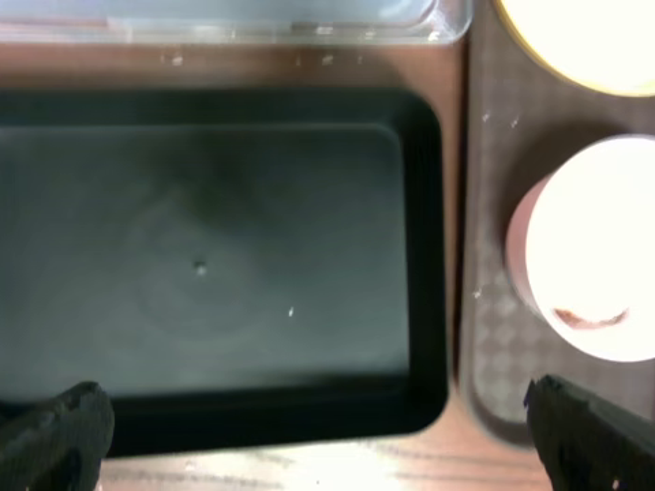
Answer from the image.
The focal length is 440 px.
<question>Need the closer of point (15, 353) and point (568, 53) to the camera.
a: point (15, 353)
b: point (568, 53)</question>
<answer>a: point (15, 353)</answer>
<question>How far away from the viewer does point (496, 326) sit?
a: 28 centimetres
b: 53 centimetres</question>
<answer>a: 28 centimetres</answer>
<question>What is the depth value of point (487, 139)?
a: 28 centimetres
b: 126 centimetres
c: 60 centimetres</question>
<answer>a: 28 centimetres</answer>
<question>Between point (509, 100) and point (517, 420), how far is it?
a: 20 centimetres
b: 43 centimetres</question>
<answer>a: 20 centimetres</answer>
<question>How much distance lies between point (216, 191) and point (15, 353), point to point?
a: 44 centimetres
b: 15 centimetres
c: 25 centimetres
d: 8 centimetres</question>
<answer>b: 15 centimetres</answer>
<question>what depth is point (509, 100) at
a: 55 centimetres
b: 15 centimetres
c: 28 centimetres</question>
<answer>c: 28 centimetres</answer>
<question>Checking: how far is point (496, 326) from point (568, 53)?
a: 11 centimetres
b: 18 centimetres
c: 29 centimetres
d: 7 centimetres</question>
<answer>b: 18 centimetres</answer>
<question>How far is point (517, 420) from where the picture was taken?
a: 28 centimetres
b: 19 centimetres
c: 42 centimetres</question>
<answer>a: 28 centimetres</answer>
